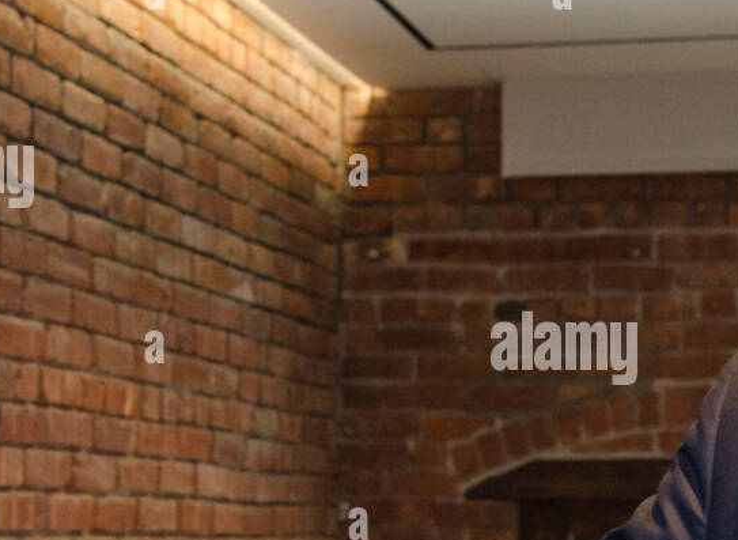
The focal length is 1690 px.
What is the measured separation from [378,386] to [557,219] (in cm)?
80

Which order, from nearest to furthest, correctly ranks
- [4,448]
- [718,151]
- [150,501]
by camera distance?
[4,448] < [150,501] < [718,151]

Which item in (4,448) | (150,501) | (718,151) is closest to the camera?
(4,448)

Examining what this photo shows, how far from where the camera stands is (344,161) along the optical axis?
5655 mm

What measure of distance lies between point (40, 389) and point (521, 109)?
6.99 ft

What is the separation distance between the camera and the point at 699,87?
17.1 feet

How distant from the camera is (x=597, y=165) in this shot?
5.28 meters

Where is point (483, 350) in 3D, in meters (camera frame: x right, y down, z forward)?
(0.37, 0.26, 5.43)

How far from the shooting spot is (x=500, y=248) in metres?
5.42

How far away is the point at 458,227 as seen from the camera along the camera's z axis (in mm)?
5483

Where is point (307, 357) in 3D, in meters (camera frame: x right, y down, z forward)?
(-0.19, 0.27, 5.34)

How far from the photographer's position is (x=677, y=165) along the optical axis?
17.2 ft

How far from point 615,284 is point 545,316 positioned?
24cm

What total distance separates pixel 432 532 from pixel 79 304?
182 cm

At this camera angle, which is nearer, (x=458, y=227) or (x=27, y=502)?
(x=27, y=502)

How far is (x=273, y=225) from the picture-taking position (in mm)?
5126

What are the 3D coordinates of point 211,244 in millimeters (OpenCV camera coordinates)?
(-424, -67, 4692)

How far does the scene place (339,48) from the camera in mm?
5156

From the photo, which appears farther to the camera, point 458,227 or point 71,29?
point 458,227

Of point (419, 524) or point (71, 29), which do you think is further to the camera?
point (419, 524)

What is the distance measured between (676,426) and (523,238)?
2.55 ft

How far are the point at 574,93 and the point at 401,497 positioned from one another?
1402mm

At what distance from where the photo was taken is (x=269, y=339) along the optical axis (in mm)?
5060
